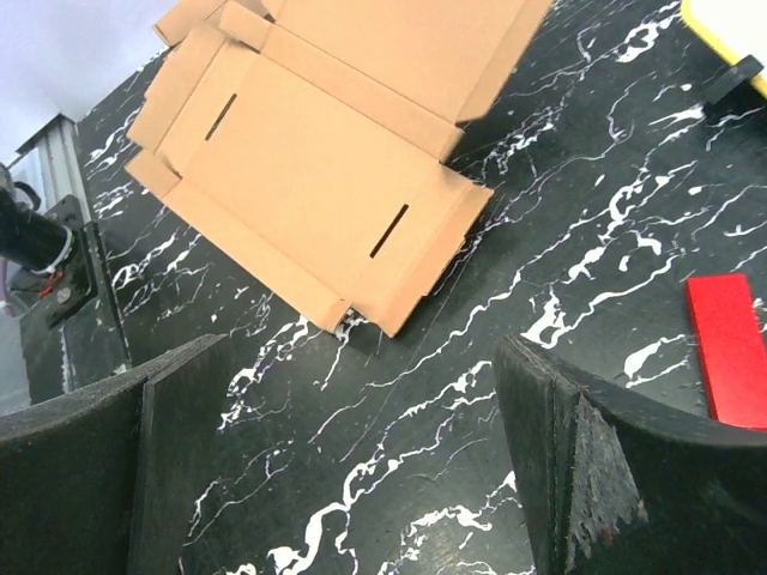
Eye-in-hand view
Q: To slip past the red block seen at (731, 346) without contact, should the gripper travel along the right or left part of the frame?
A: Left
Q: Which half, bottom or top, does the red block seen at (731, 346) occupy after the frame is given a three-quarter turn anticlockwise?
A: Bottom
